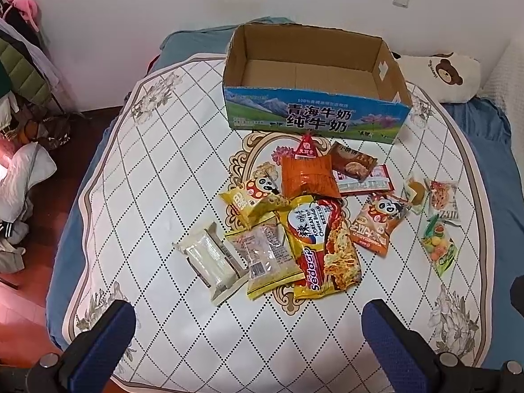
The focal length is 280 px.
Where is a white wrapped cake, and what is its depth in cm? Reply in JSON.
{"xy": [209, 259], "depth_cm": 35.0}
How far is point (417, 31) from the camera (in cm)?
90.0
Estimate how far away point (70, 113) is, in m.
1.720
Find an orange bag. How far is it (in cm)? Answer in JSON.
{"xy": [308, 181], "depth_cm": 38.0}
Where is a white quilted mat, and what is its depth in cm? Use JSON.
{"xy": [156, 184], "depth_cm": 39.9}
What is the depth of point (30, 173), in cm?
132.5
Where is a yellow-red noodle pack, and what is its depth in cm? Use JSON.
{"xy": [324, 247], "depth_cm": 35.1}
